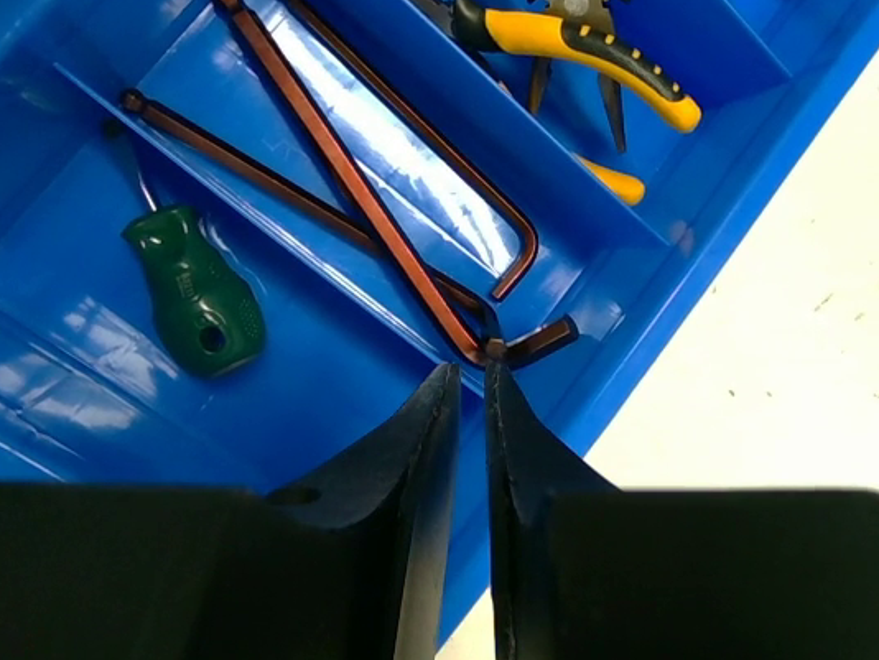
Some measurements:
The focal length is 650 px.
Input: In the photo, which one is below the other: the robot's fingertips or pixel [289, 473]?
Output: Pixel [289, 473] appears below the robot's fingertips in the photo.
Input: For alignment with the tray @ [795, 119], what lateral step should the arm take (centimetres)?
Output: Approximately 10.5 cm right.
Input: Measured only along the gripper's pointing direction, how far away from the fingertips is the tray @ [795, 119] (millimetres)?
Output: The tray @ [795, 119] is 103 mm ahead.
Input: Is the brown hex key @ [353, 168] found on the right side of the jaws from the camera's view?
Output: No.
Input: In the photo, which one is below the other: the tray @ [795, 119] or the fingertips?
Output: The fingertips appear below the tray @ [795, 119] in the photo.
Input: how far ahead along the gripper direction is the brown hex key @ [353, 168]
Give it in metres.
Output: Approximately 0.113 m.
